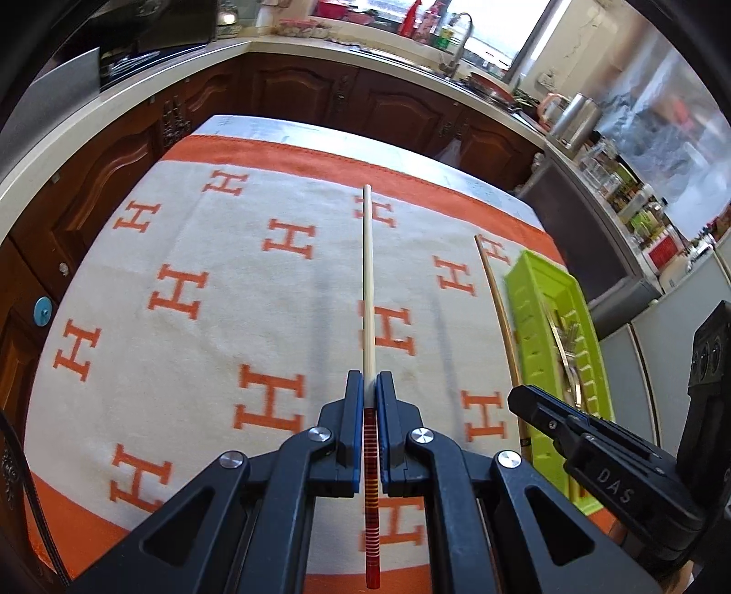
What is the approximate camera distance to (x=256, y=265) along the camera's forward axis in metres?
0.224

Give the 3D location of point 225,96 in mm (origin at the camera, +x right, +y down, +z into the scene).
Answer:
(-399, -616, 563)

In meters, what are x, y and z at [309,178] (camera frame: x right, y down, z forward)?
(-0.065, -0.157, 0.308)

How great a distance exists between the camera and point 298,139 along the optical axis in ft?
1.195

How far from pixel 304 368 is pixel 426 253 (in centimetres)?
18.4

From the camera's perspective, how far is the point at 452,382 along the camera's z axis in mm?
223

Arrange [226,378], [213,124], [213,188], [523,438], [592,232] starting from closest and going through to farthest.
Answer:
[226,378] < [523,438] < [213,188] < [213,124] < [592,232]

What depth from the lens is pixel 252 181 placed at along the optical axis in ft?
0.911

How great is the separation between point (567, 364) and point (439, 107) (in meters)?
0.863

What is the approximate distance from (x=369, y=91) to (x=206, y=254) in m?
0.801

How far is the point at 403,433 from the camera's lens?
0.267 feet

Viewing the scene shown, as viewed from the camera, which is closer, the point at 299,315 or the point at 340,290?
the point at 299,315

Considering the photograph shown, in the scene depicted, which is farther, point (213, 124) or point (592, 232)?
point (592, 232)

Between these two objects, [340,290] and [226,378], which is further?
[340,290]

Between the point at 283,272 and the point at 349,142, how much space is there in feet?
0.982

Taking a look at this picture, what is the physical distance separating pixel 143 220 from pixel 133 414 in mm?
189

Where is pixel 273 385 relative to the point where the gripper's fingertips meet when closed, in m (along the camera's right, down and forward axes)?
(-0.061, 0.017, 0.049)

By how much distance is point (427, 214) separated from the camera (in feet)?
1.111

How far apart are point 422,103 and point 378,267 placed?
0.787 metres

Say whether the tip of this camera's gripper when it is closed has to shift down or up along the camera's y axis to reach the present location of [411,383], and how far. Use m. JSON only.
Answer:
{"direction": "down", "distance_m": 0.023}

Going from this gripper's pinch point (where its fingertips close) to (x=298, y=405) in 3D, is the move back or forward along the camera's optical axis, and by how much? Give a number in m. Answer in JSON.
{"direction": "forward", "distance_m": 0.047}

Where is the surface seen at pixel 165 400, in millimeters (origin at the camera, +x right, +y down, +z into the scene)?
(-133, 61, 147)

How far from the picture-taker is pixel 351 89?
67.3cm

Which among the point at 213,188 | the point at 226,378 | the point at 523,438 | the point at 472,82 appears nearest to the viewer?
the point at 226,378

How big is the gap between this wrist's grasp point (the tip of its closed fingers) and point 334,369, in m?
0.072

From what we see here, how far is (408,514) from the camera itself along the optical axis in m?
0.156

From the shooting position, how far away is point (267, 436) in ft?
0.526
